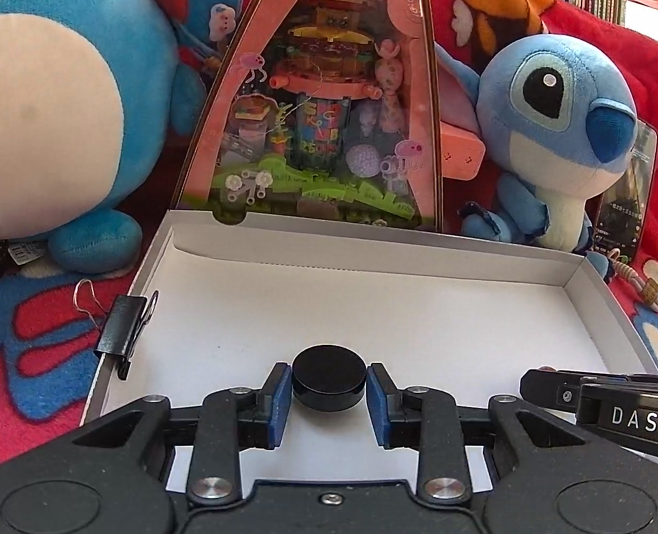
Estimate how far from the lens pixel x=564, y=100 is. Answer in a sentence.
Relative to the camera, pixel x=564, y=100 sits at a depth of 205 millimetres.
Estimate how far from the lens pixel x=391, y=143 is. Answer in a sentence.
Relative to the camera, pixel x=391, y=143 sits at a depth of 225 millimetres.
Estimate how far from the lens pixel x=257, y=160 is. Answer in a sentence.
Relative to the camera, pixel x=257, y=160 sits at a depth of 230 millimetres.
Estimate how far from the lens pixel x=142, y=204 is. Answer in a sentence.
Relative to the camera, pixel x=142, y=204 sits at a depth of 238 millimetres.
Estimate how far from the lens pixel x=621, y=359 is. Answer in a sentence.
Relative to the camera, pixel x=621, y=359 sits at a depth of 212 millimetres.
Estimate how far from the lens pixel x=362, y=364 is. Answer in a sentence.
Relative to the camera, pixel x=362, y=364 sits at a depth of 170 millimetres.
